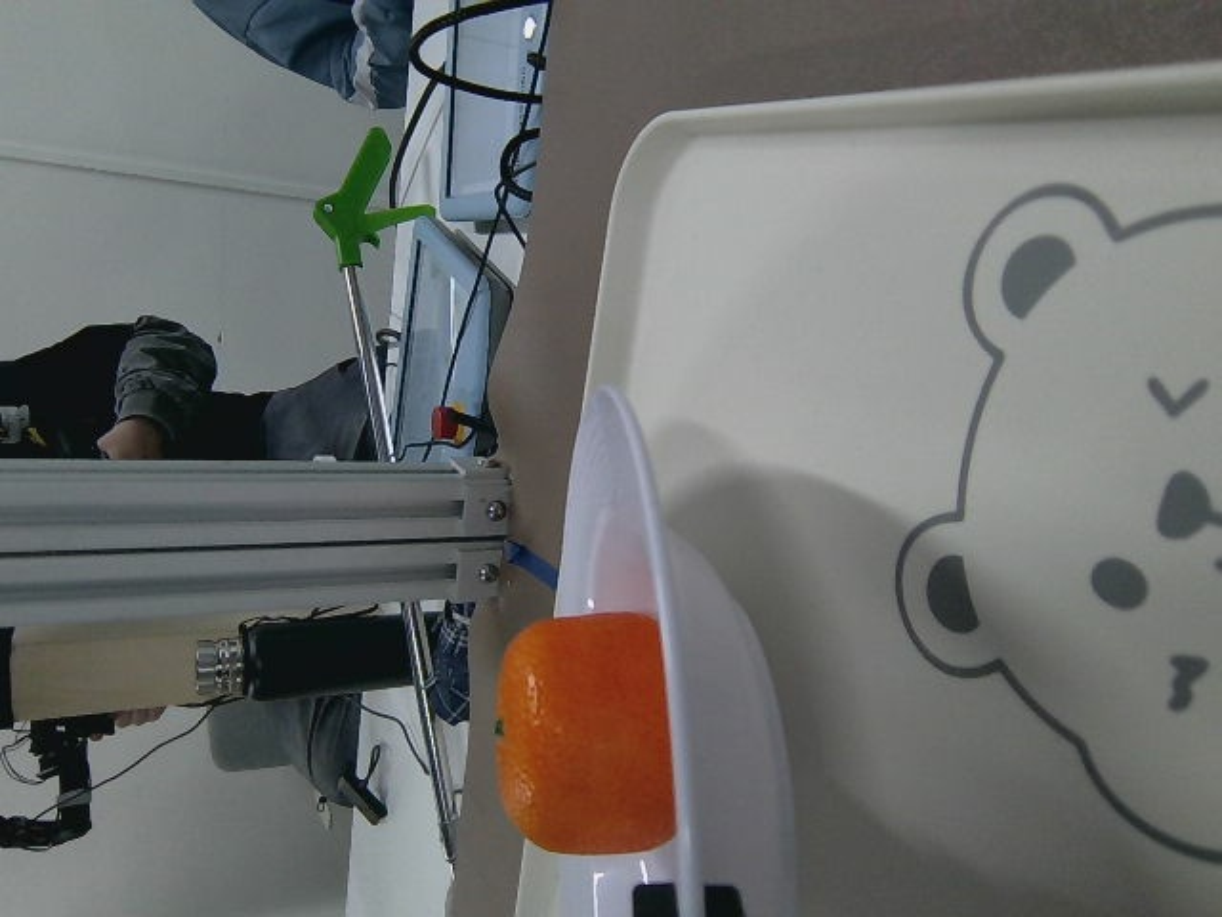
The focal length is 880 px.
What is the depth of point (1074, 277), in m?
0.17
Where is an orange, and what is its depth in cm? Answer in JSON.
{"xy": [583, 730], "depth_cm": 19.3}
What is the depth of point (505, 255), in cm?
75.3
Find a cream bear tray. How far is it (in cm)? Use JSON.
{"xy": [909, 325], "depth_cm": 20.7}
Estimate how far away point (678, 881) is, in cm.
13.5
